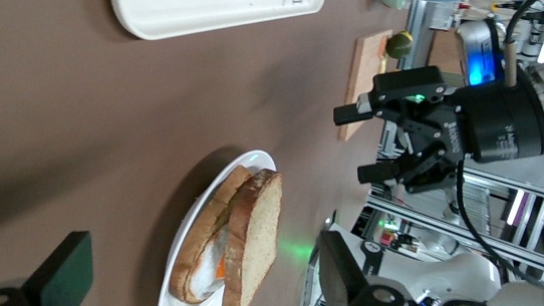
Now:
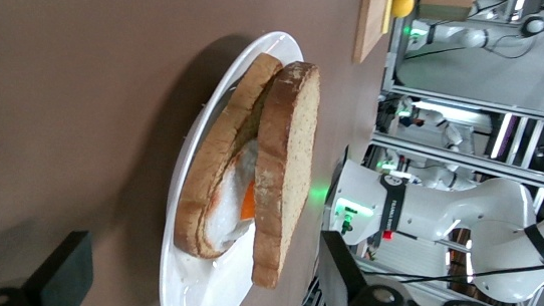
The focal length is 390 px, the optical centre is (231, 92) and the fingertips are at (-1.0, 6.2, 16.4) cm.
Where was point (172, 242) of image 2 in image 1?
[167, 290]
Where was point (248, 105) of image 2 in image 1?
[226, 201]
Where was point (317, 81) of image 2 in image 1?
[279, 183]
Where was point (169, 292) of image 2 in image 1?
out of view
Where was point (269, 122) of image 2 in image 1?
[236, 217]
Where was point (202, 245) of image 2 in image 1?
[187, 294]
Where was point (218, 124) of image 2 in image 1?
[205, 212]
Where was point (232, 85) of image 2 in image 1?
[216, 188]
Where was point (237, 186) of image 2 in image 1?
[214, 254]
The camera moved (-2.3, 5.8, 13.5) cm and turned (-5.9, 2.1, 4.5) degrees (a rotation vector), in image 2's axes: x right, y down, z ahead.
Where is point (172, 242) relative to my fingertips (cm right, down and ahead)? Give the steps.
In image 1: (167, 290)
Lens distortion: small
With the camera's turn undone = (167, 290) rotated by (5.9, -2.1, -4.5) degrees = (169, 248)
Disparity in y = 248 - 242 = 6 px, too small to triangulate
Depth by eye ≈ 21.2 cm
Right of the camera = (x - centre x) * depth / focal length = (172 - 231) * 21.2 / 390 = -3.2 cm
Down from the camera = (y - centre y) * depth / focal length = (242 - 92) * 21.2 / 390 = 8.2 cm
From the fingertips = (right, down, depth) - fingertips = (-3.2, 8.2, 21.2) - (-1.0, 6.2, 16.4) = (-2.2, 2.0, 4.8) cm
Would the fingertips close on that exact spot? no
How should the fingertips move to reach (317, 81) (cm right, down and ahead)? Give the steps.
In image 1: (279, 183)
Lens distortion: small
With the camera's turn undone = (279, 183) rotated by (5.9, -2.1, -4.5) degrees = (269, 138)
Disparity in y = 138 - 81 = 57 px
Pixels from centre = 138 - 92 = 46 px
Depth = (focal length * move down - pixels from centre * move ahead) / disparity = (390 * 5.8 - 46 * 13.5) / 57 = (2262 - 621) / 57 = 1641 / 57 = 28.8 cm
Right of the camera = (x - centre x) * depth / focal length = (317 - 231) * 28.8 / 390 = 6.4 cm
Down from the camera = (y - centre y) * depth / focal length = (81 - 92) * 28.8 / 390 = -0.8 cm
From the fingertips = (right, down, depth) - fingertips = (6.4, -0.8, 28.8) - (-1.0, 6.2, 16.4) = (7.4, -7.0, 12.4) cm
Would the fingertips close on that exact spot? no
